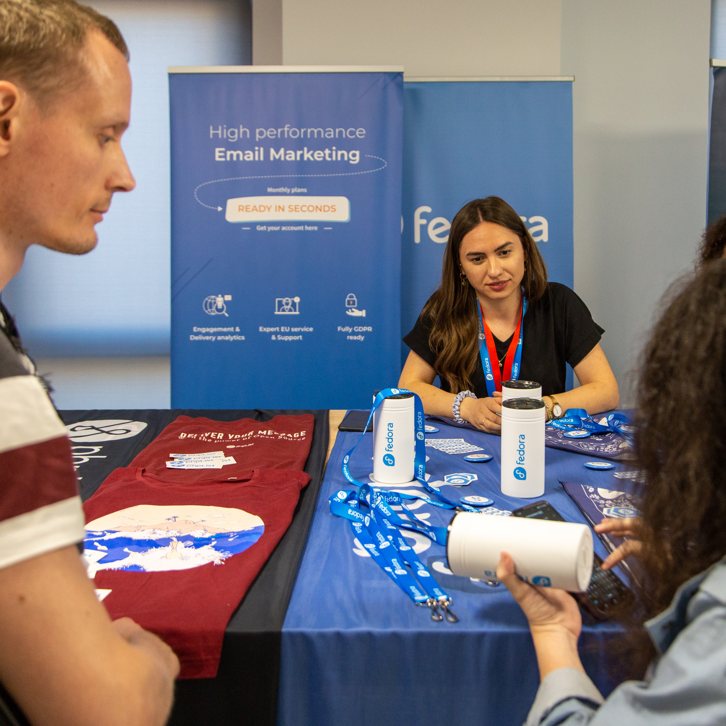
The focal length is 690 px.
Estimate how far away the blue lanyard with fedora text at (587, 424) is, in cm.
202.7
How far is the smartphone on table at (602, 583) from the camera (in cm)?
100.0
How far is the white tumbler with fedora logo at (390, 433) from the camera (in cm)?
150.1
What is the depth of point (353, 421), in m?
2.104
